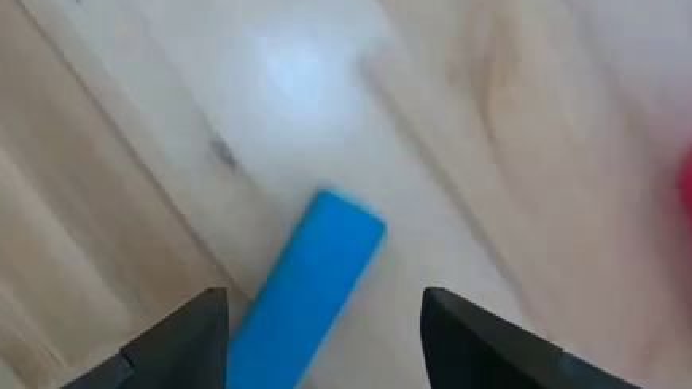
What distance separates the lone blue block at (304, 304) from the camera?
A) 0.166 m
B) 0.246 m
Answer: A
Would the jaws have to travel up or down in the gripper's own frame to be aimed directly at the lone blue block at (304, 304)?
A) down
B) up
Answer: A
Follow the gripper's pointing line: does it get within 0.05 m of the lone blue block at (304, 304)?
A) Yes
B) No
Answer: A
